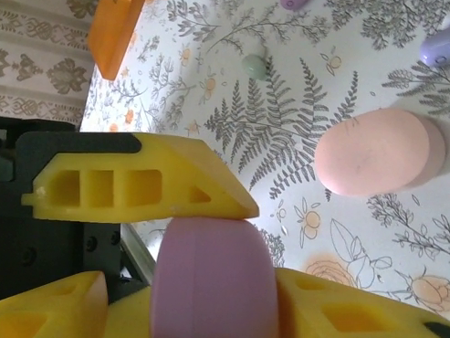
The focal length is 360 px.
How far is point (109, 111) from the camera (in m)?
0.528
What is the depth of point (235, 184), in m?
0.099
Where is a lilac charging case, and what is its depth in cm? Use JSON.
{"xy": [214, 274], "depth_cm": 7.6}
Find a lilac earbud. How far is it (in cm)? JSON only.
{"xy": [447, 46], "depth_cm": 16.1}
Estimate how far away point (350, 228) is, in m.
0.205
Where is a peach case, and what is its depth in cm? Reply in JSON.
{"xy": [378, 151], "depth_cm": 17.0}
